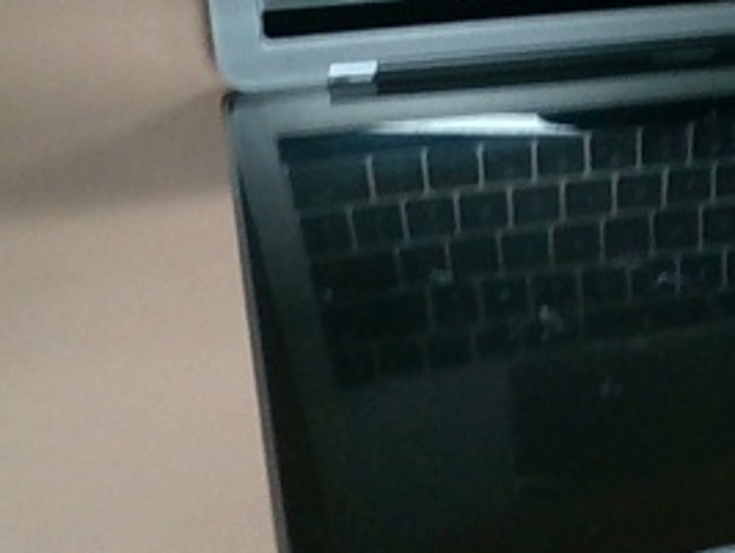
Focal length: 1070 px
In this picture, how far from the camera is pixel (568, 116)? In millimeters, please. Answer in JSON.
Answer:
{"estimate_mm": 309}
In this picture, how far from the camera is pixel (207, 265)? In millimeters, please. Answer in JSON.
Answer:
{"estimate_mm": 376}
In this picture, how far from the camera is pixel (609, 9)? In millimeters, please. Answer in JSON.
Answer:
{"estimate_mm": 335}
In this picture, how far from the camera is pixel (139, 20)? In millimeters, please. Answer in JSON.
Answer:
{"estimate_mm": 317}
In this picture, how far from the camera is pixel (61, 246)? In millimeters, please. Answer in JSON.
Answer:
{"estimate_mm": 361}
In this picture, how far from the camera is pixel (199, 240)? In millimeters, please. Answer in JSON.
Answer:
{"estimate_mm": 369}
